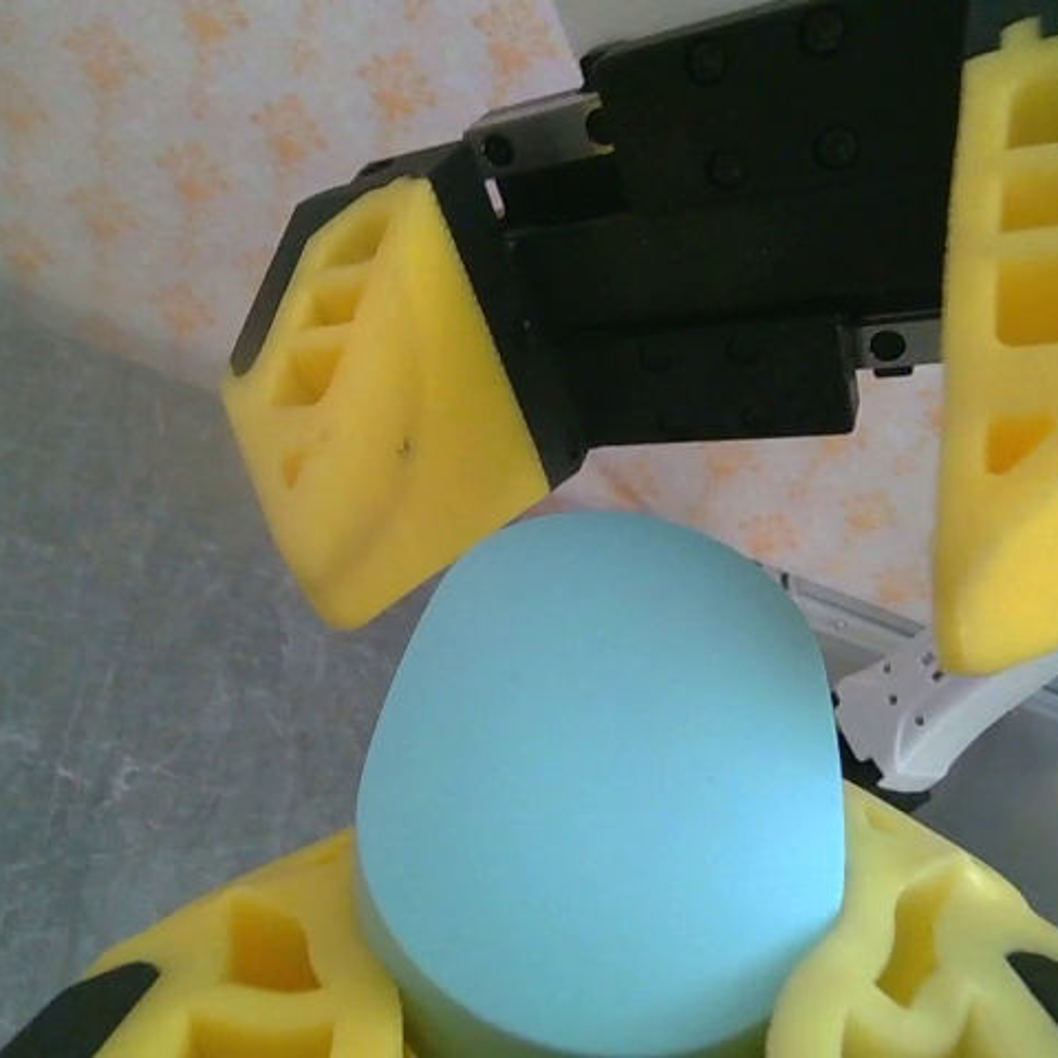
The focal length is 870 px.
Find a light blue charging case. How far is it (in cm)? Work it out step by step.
Position in the image: (602, 816)
Endpoints: (362, 785), (840, 785)
Span in the image = 840 - 362 = 478 px
Physical span ≈ 4.0 cm
Distance from the camera = focal length · physical span / span in the image = 870 · 4.0 / 478 = 7.3 cm
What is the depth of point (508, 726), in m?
0.074
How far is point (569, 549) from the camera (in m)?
0.093
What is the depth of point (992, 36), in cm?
9.4
